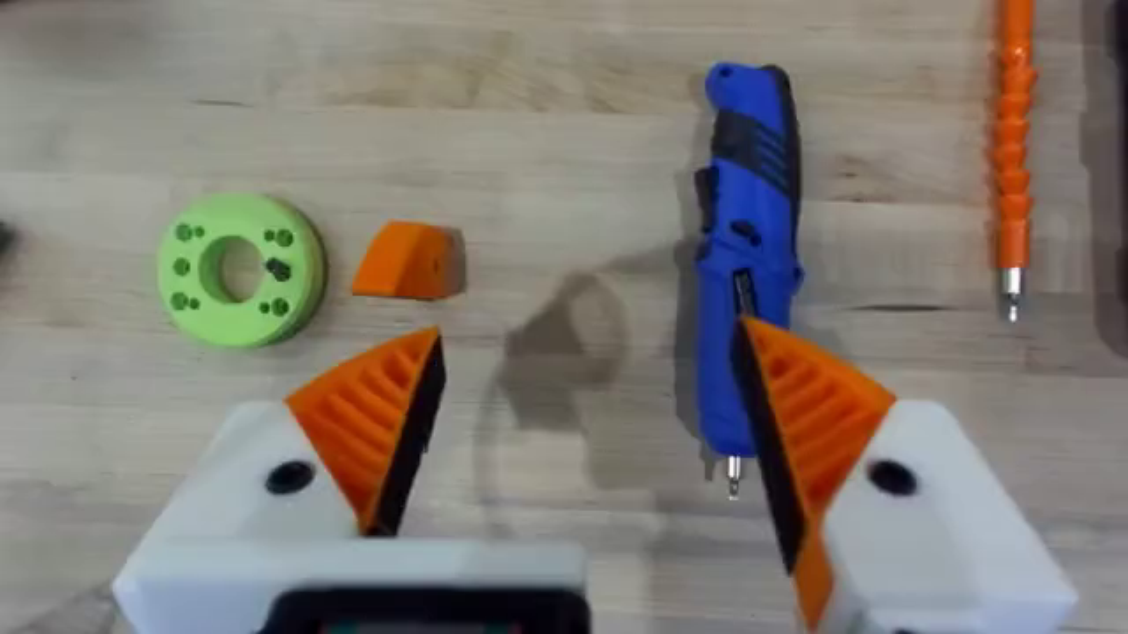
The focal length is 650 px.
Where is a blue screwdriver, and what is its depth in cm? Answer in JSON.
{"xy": [749, 272], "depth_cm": 32.5}
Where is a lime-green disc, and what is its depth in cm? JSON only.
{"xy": [252, 323], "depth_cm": 35.8}
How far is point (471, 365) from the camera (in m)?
0.373
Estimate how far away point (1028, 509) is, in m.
0.359
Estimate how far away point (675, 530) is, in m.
0.367
